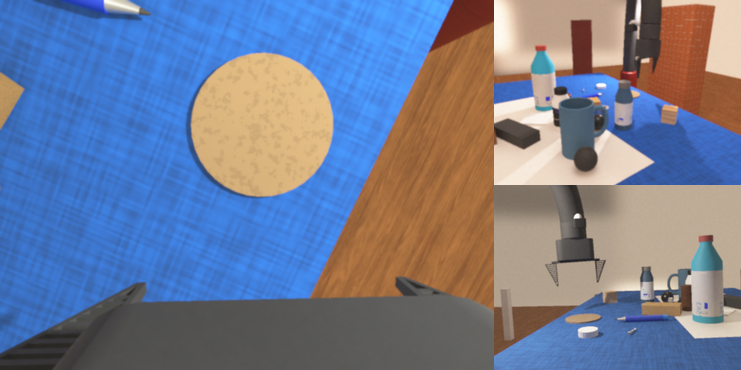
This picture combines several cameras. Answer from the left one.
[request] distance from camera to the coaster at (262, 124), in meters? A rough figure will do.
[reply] 0.22 meters
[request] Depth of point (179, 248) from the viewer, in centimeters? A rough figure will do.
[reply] 23 centimeters
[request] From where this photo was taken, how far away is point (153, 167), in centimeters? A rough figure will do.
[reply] 23 centimeters
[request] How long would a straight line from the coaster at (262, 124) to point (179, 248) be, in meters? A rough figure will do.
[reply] 0.10 meters
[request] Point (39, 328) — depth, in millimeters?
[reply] 244 millimeters
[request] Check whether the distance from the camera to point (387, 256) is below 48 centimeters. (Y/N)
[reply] N
